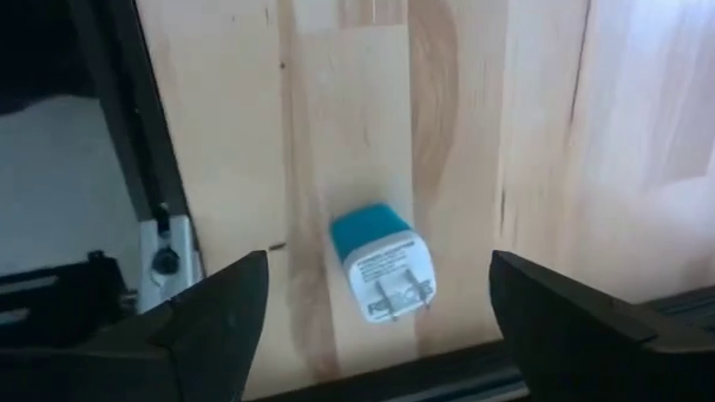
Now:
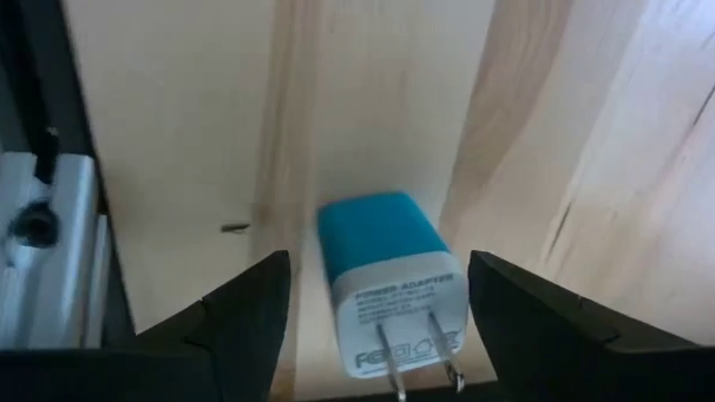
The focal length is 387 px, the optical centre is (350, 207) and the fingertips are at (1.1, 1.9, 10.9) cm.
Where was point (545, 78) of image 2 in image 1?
[456, 112]
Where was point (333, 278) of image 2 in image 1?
[343, 261]
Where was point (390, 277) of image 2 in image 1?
[376, 249]
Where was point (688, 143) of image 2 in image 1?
[573, 132]
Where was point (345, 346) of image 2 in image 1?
[359, 299]
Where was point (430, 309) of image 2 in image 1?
[406, 267]
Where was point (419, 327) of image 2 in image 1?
[403, 280]
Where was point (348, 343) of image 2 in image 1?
[360, 297]
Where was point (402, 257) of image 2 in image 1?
[382, 237]
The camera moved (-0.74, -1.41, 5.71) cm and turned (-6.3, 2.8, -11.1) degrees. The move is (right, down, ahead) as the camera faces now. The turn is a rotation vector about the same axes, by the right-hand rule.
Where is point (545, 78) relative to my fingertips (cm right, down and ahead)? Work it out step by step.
Same point in image 1: (456, 112)
Lens distortion: small
Without the rotation = (456, 112) rotated by (6.3, -2.8, 11.1) degrees = (460, 88)
Shift in x = 460 - 545 = -85 px
Pixels from centre = 460 - 350 = 110 px
Depth = (focal length * move right - pixels from centre * move ahead) / shift = (387 * (-0.74) - 110 * 5.71) / (-85) = (-286.38 - 628.1) / (-85) = -914.48 / (-85) = 10.8 cm
Right of the camera = (x - centre x) * depth / focal length = (545 - 350) * 10.8 / 387 = 5.4 cm
Down from the camera = (y - centre y) * depth / focal length = (78 - 207) * 10.8 / 387 = -3.6 cm
From the fingertips = (right, down, depth) - fingertips = (5.4, -3.6, 10.8) - (1.1, 1.9, 10.9) = (4.3, -5.5, -0.1) cm
If I closed now, would that point be between the fingertips? no
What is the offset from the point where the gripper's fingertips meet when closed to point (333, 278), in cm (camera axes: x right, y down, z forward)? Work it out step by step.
Same point in image 1: (343, 261)
Lens distortion: small
Without the rotation = (343, 261) rotated by (6.3, -2.8, 11.1) degrees = (318, 214)
Shift in y = 214 - 278 = -64 px
Pixels from centre = 214 - 207 = 7 px
Depth = (focal length * move down - pixels from centre * move ahead) / shift = (387 * (-1.41) - 7 * 5.71) / (-64) = (-545.67 - 39.97) / (-64) = -585.64 / (-64) = 9.2 cm
Right of the camera = (x - centre x) * depth / focal length = (333 - 350) * 9.2 / 387 = -0.4 cm
Down from the camera = (y - centre y) * depth / focal length = (278 - 207) * 9.2 / 387 = 1.7 cm
From the fingertips = (right, down, depth) - fingertips = (-0.4, 1.7, 9.2) - (1.1, 1.9, 10.9) = (-1.5, -0.2, -1.7) cm
If I closed now, would that point be between the fingertips? yes
